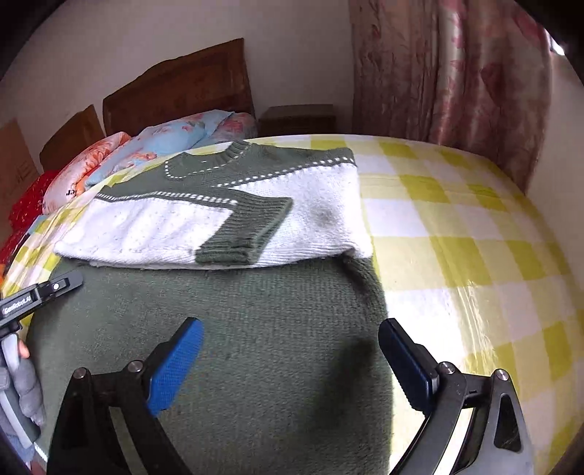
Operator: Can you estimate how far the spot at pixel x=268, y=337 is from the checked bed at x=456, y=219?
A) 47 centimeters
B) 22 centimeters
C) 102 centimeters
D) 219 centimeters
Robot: B
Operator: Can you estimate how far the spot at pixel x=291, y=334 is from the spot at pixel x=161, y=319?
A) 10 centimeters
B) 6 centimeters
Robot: A
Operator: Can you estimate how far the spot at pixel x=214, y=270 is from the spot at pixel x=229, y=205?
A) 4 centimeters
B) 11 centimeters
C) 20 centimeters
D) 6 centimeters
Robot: D
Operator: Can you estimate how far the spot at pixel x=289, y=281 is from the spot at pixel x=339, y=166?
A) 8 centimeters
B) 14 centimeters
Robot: B
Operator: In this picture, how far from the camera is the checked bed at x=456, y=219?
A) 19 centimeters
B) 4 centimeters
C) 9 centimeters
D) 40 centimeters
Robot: A
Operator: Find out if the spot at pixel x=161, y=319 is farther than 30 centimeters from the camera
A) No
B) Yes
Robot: A
